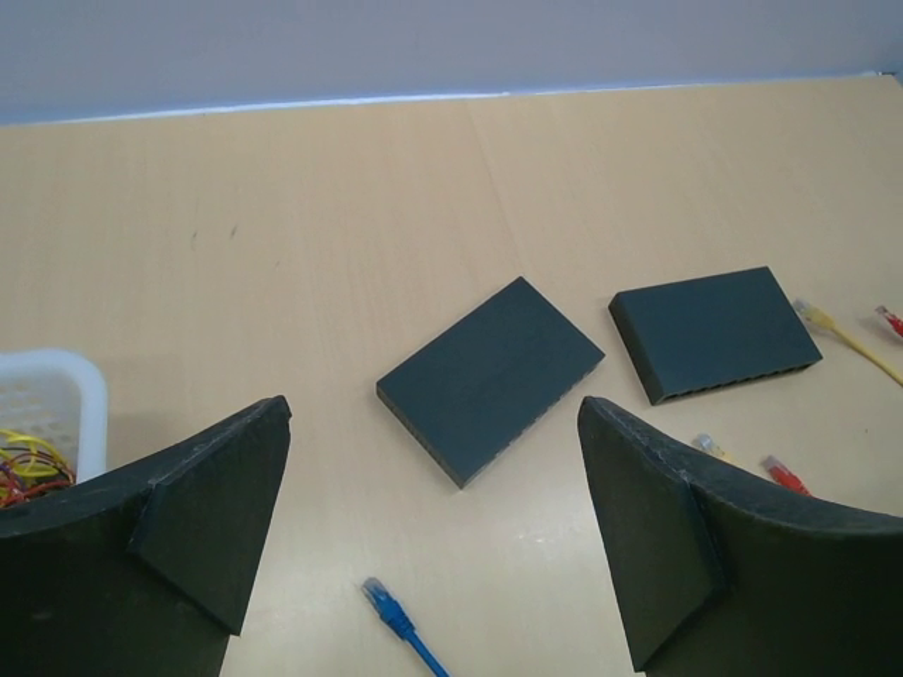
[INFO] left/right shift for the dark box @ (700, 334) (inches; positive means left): -8.5
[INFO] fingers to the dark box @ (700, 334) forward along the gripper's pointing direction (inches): 8.7
